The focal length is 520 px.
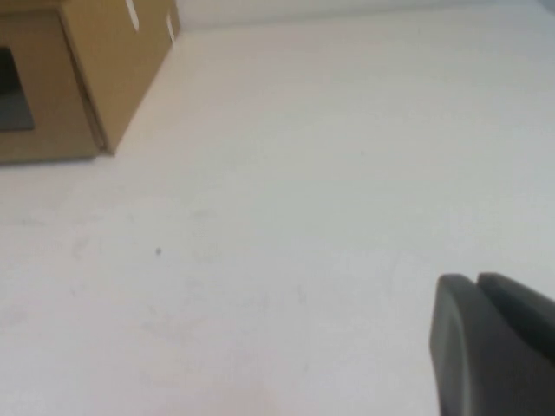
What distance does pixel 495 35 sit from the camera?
1.983 feet

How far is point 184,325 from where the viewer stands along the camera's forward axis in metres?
0.298

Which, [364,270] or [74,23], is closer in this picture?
[364,270]

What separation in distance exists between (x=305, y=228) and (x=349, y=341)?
0.328 feet

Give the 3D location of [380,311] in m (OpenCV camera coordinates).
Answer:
(0.061, 0.055, 0.293)

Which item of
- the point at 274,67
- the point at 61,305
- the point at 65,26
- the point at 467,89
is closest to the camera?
the point at 61,305

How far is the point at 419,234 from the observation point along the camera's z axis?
34.3cm

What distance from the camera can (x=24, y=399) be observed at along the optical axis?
0.880ft

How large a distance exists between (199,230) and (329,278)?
0.102 meters

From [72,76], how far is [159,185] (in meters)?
0.105

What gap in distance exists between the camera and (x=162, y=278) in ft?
1.084

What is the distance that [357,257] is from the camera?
13.01 inches

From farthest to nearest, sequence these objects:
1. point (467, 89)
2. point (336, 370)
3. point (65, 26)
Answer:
point (467, 89), point (65, 26), point (336, 370)

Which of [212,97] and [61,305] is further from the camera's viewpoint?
[212,97]

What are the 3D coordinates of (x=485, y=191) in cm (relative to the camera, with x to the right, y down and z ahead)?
(15.2, -1.6, 37.4)

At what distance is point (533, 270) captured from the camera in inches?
12.15

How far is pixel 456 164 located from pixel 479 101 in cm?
11.2

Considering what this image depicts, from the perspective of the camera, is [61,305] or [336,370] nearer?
[336,370]

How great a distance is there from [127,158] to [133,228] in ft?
0.337

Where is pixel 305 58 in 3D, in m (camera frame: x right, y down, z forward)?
(0.040, -0.179, 0.604)

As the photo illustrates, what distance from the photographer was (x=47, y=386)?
273mm

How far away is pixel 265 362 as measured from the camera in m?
0.272

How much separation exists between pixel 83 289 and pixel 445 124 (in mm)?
322
